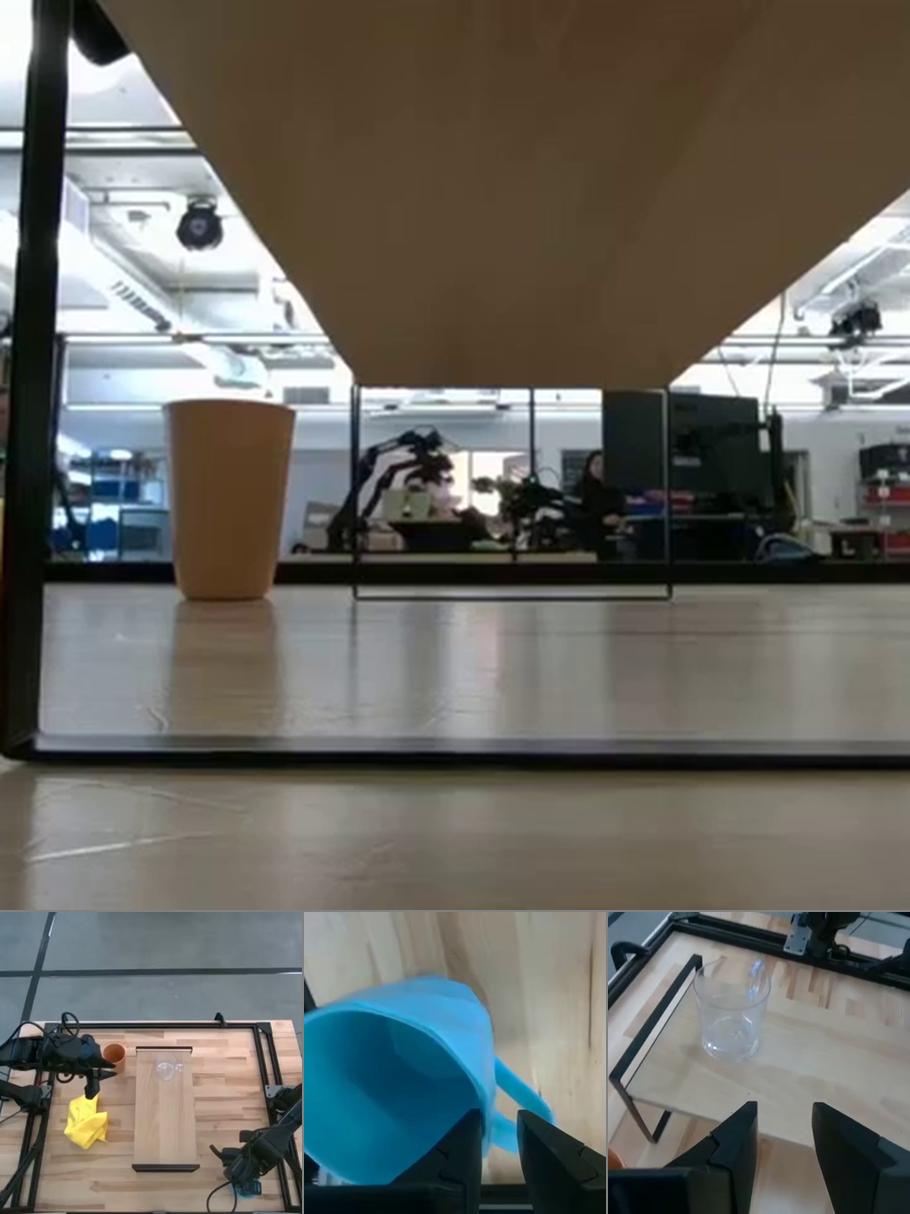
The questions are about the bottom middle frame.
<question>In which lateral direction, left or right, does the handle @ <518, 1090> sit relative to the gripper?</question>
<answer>Right</answer>
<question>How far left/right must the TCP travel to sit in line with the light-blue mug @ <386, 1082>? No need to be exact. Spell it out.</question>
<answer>Left by sixty-four millimetres</answer>
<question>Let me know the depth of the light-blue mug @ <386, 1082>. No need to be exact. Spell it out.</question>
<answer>One hundred sixty-eight millimetres</answer>
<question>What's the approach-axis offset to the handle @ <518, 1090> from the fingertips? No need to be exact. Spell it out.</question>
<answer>Fifty-three millimetres</answer>
